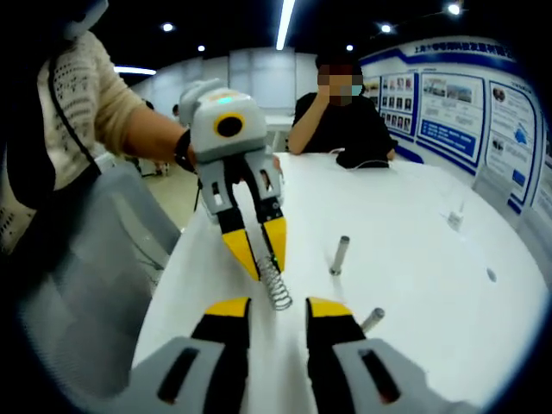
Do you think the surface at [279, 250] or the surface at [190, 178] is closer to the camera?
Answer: The surface at [279, 250].
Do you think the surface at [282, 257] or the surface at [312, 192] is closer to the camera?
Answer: The surface at [282, 257].
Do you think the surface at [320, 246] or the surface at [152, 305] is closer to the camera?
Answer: The surface at [152, 305].
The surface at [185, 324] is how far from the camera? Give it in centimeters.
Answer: Approximately 15.2 cm.
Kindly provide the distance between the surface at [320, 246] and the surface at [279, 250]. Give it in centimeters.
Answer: Best guess: 12.7 cm.
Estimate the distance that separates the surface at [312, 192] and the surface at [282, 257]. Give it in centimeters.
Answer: Roughly 28.0 cm.
